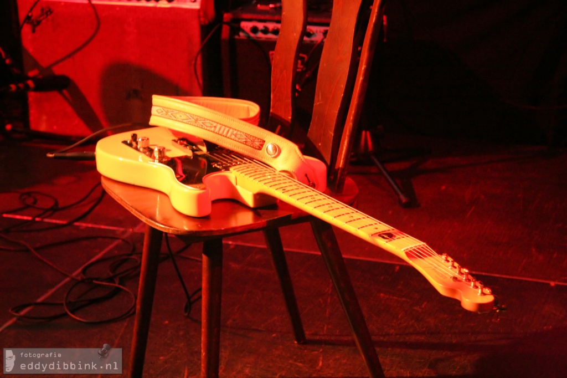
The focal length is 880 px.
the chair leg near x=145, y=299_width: 0.04m
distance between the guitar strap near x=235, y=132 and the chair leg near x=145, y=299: 0.48m
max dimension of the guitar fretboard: 0.56m
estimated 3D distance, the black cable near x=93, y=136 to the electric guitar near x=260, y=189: 0.69m
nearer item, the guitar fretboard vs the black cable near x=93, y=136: The guitar fretboard
